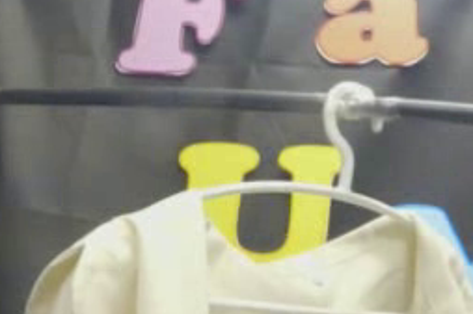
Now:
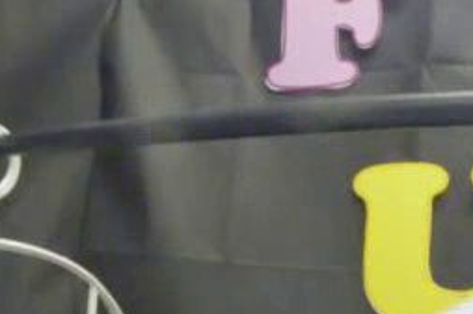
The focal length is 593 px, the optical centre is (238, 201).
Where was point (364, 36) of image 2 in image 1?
[205, 33]
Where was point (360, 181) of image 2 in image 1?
[185, 154]
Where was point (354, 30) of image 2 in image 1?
[198, 27]
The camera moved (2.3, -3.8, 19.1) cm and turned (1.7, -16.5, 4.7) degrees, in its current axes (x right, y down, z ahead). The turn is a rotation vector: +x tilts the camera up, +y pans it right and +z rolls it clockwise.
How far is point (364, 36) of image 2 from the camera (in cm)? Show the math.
Same point in image 1: (205, 33)
Lens distortion: too large to triangulate
Depth by eye ~ 108.9 cm
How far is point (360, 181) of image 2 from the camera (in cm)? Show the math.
Same point in image 1: (185, 154)
Lens distortion: too large to triangulate
Depth by eye ~ 99.2 cm
